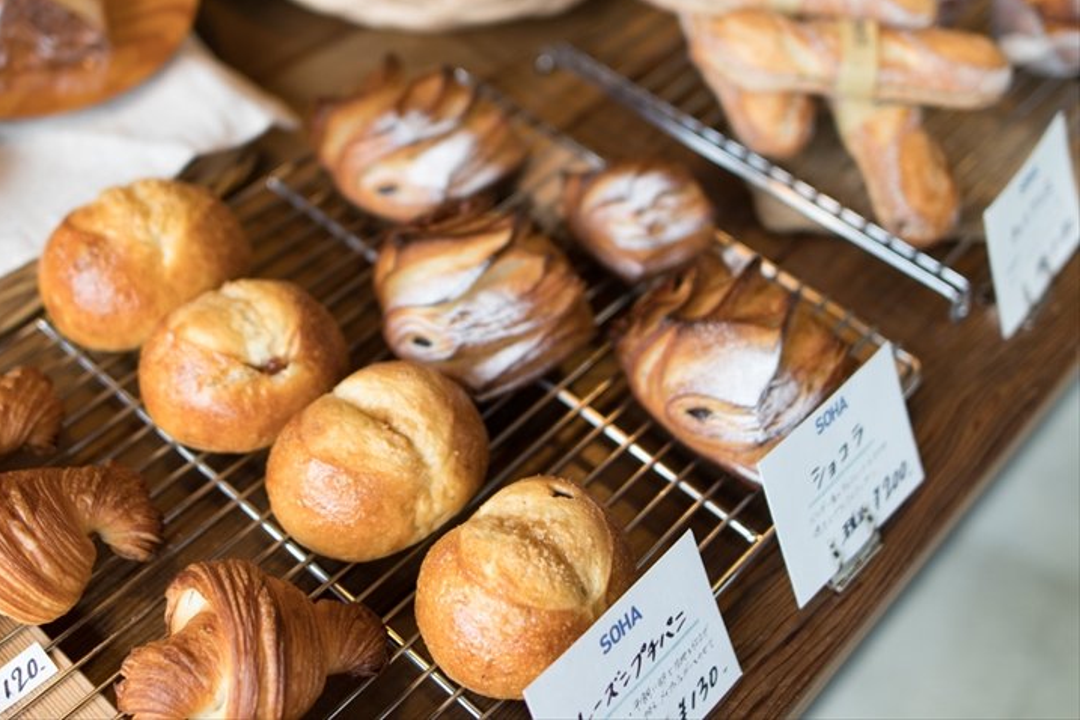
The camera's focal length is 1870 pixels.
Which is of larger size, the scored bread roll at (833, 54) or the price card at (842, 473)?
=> the scored bread roll
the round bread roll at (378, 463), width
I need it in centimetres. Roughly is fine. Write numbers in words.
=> nine centimetres
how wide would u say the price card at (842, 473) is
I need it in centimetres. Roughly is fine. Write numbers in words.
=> five centimetres
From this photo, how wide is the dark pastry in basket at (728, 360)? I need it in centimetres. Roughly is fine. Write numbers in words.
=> nine centimetres
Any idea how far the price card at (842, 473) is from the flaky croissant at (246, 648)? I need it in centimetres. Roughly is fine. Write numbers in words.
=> twenty-four centimetres
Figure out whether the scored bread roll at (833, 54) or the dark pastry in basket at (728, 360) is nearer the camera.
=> the dark pastry in basket
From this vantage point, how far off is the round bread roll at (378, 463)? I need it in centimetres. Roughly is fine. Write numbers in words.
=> seventy centimetres
